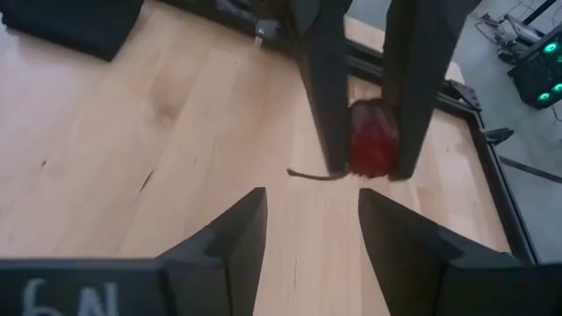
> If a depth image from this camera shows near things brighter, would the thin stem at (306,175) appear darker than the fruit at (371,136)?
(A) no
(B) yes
B
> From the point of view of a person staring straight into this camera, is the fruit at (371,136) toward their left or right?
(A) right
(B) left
B
